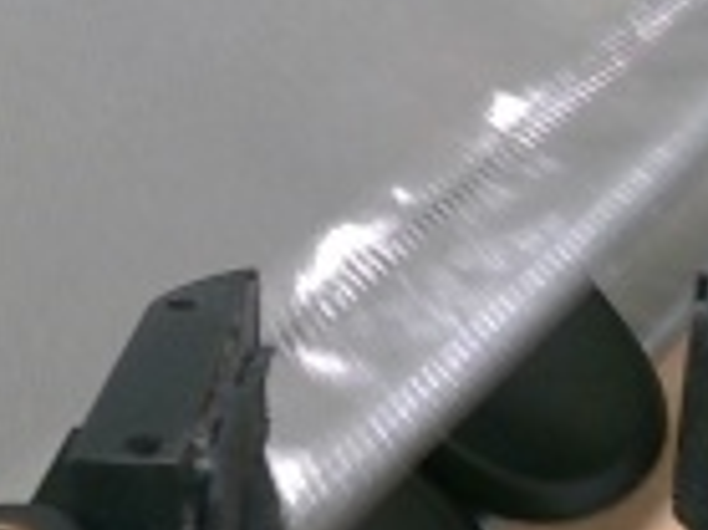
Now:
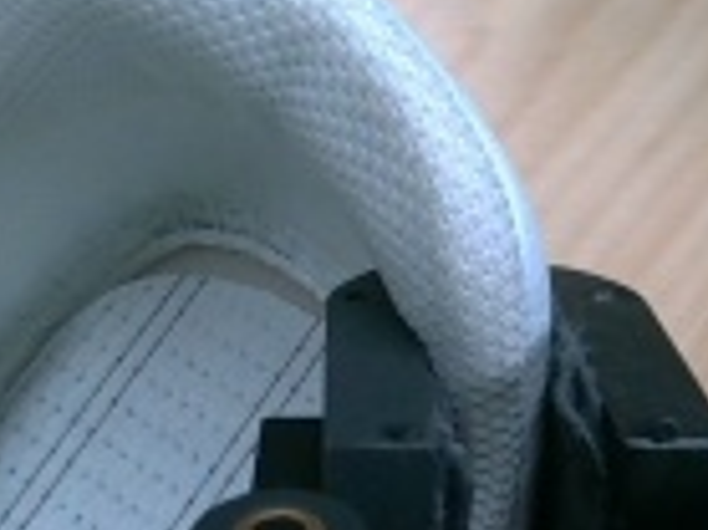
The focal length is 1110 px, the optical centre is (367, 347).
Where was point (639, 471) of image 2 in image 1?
on the gripper
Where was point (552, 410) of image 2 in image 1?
on the gripper
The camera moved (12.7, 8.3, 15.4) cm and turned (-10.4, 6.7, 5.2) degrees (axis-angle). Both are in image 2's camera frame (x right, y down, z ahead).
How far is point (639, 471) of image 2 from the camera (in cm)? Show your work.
In image 1: it moves with the camera, so can't triangulate
Depth ≈ 7.6 cm
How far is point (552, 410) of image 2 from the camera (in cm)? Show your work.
In image 1: it moves with the camera, so can't triangulate
Depth ≈ 9.3 cm
